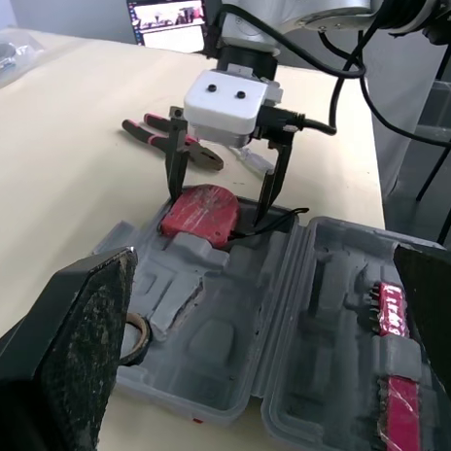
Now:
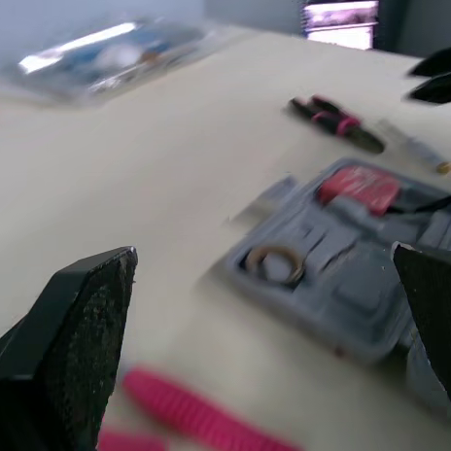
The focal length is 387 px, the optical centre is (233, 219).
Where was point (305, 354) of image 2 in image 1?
[163, 435]
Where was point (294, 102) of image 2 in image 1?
[125, 125]
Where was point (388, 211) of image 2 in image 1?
[230, 239]
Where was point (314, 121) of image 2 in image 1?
[149, 143]
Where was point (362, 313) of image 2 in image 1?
[215, 368]
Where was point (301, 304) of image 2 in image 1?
[152, 377]
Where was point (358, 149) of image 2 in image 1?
[196, 169]
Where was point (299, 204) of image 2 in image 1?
[140, 250]
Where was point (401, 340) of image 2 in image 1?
[253, 392]
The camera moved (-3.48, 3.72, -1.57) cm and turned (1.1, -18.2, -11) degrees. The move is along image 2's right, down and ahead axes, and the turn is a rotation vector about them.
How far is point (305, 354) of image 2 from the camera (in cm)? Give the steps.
In image 1: (163, 435)
Lens distortion: small
Without the rotation = (163, 435) rotated by (-1.1, 18.2, 11) degrees = (246, 434)
Shift in y = 434 − 354 = 80 px
Pixels from centre = 434 − 219 = 215 px
Depth = (focal length × move down − pixels from centre × move ahead) ÷ shift = (387 × 3.72 − 215 × (-1.57)) ÷ 80 = (1439.64 − (-337.55)) ÷ 80 = 1777.19 ÷ 80 = 22.2 cm
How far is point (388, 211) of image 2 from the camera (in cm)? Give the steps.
In image 1: (230, 239)
Lens distortion: small
Without the rotation = (230, 239) rotated by (-1.1, 18.2, 11) degrees = (351, 259)
Shift in y = 259 − 211 = 48 px
Pixels from centre = 259 − 219 = 40 px
Depth = (focal length × move down − pixels from centre × move ahead) ÷ shift = (387 × 3.72 − 40 × (-1.57)) ÷ 48 = (1439.64 − (-62.8)) ÷ 48 = 1502.44 ÷ 48 = 31.3 cm
